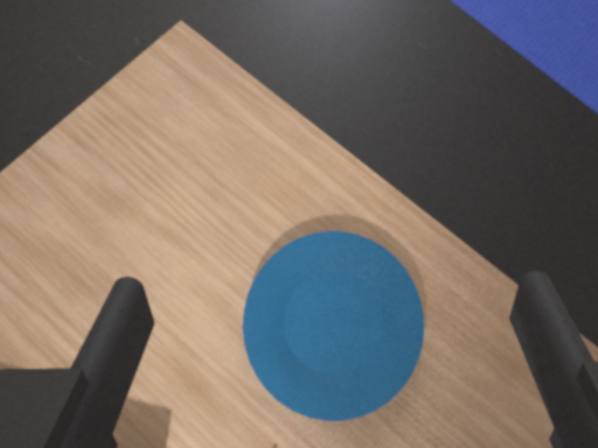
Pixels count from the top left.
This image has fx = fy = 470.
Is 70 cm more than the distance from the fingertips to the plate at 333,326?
Yes

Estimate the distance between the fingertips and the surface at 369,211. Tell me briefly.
Roughly 30.1 cm.

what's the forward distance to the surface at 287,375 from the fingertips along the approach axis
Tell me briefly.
About 13.6 cm, forward only.

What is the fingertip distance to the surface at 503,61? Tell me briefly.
It's 43.3 cm.

